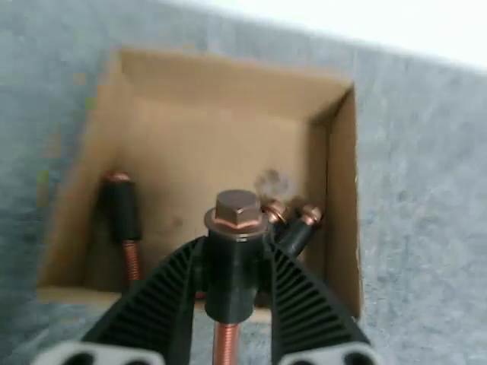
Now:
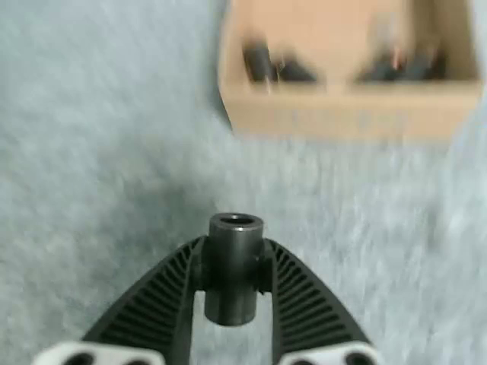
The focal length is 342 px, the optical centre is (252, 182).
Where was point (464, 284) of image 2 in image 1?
out of view
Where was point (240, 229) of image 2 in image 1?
moved
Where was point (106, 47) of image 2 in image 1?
out of view
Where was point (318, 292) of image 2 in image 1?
on the gripper
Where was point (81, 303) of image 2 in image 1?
out of view
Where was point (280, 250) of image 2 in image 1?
on the gripper
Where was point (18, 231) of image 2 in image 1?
out of view
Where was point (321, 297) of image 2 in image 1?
on the gripper
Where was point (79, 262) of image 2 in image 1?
out of view
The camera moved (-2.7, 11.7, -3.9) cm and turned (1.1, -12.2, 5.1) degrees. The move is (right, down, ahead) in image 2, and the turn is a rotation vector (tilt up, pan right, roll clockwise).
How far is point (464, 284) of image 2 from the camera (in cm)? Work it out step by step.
In image 1: out of view, so can't triangulate
Depth by eye ≈ 20.4 cm
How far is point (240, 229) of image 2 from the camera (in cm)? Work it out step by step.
In image 1: it moved, so can't triangulate
Depth by eye ≈ 11.0 cm
